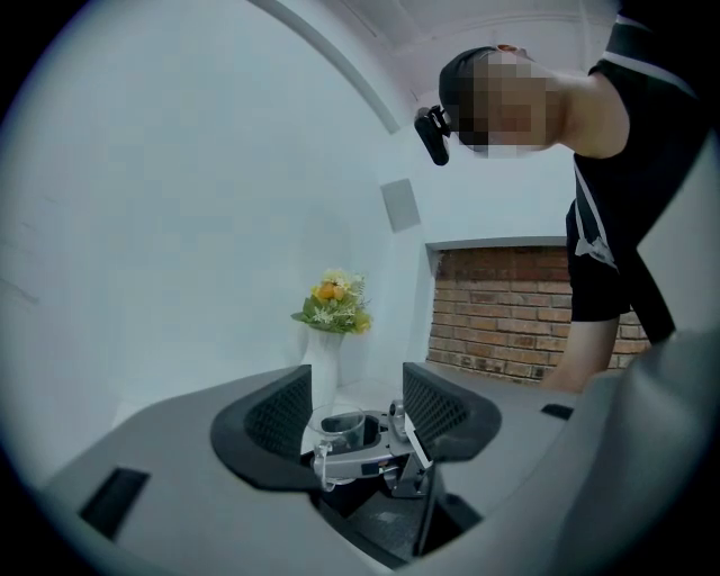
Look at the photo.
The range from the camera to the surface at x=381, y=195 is 0.74 m.
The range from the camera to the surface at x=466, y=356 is 0.65 m.
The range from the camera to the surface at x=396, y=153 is 0.73 m.
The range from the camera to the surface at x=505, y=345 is 0.56 m.
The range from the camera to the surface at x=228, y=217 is 0.30 m.
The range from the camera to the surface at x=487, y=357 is 0.59 m.
